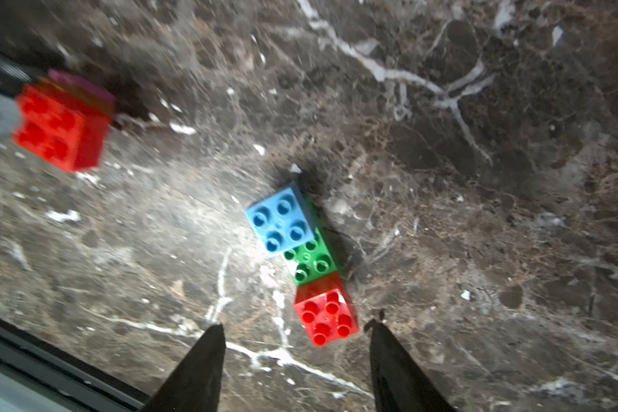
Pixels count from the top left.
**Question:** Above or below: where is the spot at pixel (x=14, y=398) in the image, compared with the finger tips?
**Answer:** below

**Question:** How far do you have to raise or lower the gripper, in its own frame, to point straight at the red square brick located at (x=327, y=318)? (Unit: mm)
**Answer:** 47 mm down

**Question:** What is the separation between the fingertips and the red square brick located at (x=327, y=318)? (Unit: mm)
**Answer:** 69 mm

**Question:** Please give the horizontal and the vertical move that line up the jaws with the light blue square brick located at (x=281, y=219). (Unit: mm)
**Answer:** 7 mm left; 10 mm up

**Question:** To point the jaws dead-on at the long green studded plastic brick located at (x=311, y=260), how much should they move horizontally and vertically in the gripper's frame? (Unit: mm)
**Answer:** 12 mm right; 26 mm down

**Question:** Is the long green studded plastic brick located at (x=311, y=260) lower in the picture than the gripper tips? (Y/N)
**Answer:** N

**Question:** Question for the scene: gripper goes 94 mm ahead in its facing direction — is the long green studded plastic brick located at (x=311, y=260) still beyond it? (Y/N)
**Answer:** N

